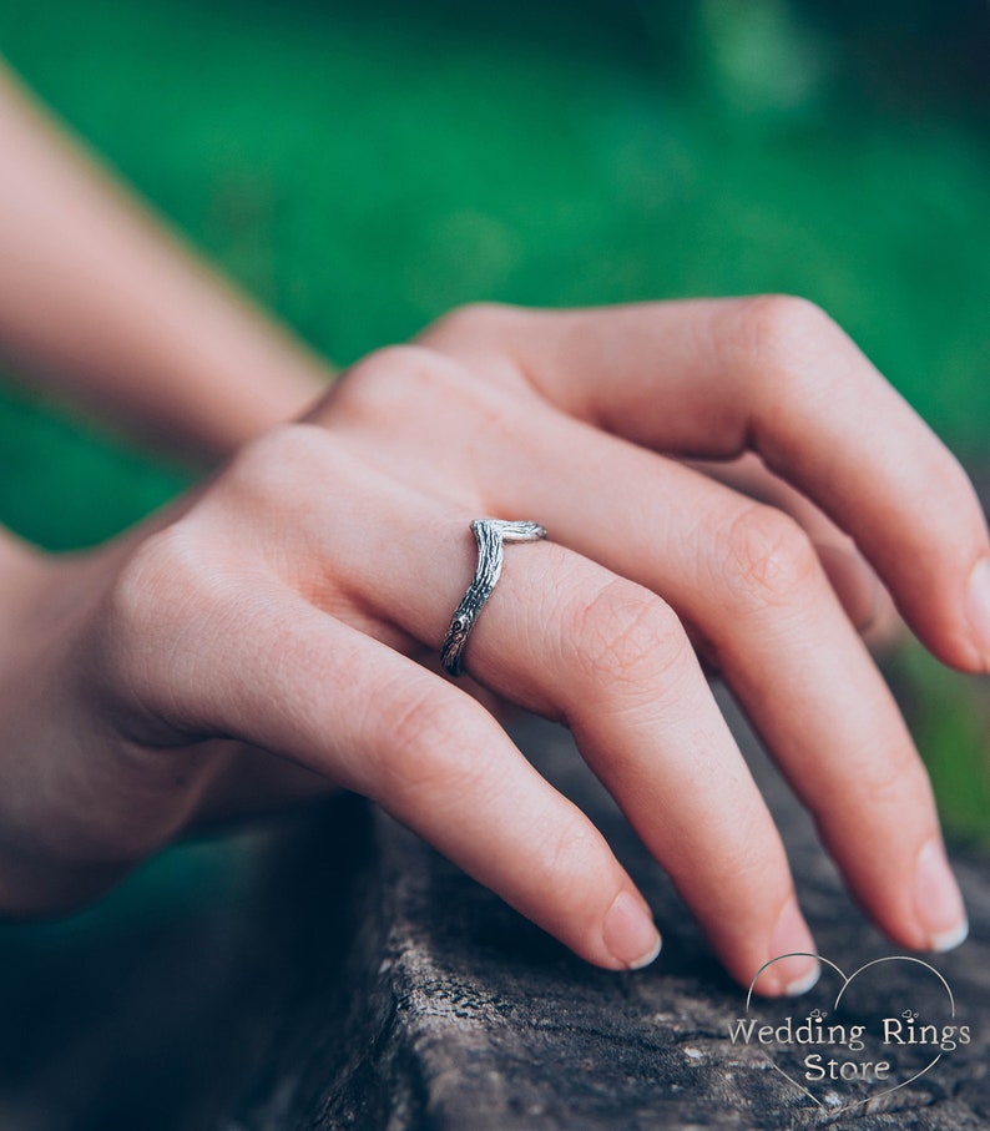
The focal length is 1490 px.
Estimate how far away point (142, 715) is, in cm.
15.7
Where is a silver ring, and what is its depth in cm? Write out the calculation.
Location: (483, 581)
Edge pixels: (444, 666), (510, 523)
Size in the image = √((510 - 444)² + (666 - 523)²) = 157 px
Actual size ≈ 1.7 cm
Depth = focal length · actual size / size in the image = 1490 · 1.7 / 157 = 16.1 cm
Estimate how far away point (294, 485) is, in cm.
16.9
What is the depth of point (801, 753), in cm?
16.8
